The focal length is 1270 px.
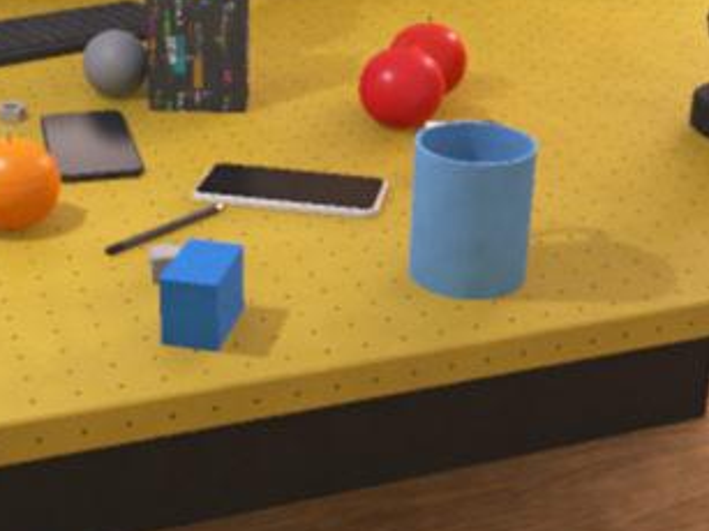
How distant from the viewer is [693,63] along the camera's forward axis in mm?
1443

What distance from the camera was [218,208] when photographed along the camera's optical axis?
1026 mm

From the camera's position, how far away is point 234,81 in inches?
48.57

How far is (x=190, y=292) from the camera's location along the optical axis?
32.17 inches

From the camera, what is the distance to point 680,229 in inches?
40.52

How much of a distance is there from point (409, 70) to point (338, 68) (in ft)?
0.75

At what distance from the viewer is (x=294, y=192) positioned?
1.05 meters

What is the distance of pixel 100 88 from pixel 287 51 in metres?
0.26

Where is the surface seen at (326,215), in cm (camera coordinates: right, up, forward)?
(-2.3, 4.0, 103.3)

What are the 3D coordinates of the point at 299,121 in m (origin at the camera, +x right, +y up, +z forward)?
(-0.054, 0.140, 1.233)

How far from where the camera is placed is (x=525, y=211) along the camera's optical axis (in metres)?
0.90

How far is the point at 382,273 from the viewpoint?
3.093ft

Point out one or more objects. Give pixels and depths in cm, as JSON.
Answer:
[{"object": "phone", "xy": [91, 146], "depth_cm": 113.4}, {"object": "box", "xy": [197, 26], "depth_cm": 120.8}, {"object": "ball", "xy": [116, 63], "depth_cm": 123.9}]
